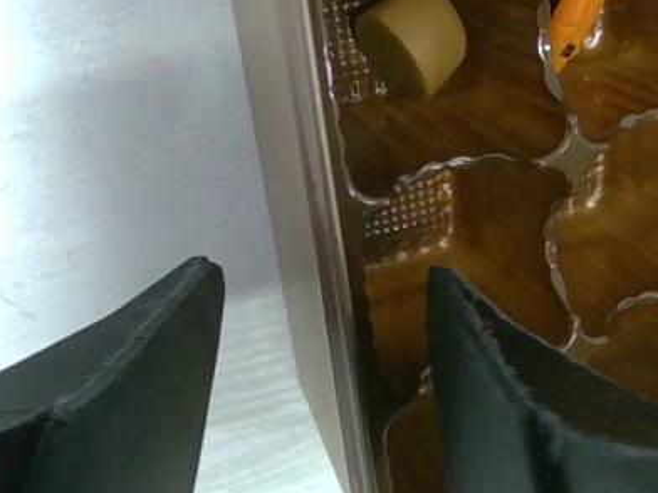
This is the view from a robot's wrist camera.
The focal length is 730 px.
How much distance separates the camera from the spot at pixel (207, 240)? -> 17.2 centimeters
the spot at pixel (526, 425) further than 20 centimeters from cam -> no
The spot at pixel (262, 431) vs the spot at pixel (93, 185), which is nearer the lens? -> the spot at pixel (93, 185)
Estimate depth: the spot at pixel (252, 160). -> 16.7 centimeters
Depth to the spot at pixel (101, 307), please. -> 17.2 centimeters
Along the viewing direction, how far away is the spot at pixel (207, 321)? -> 13.6 centimeters
Please compute the straight-line distance between the spot at pixel (93, 185) and the spot at pixel (252, 160). -> 3.5 centimeters
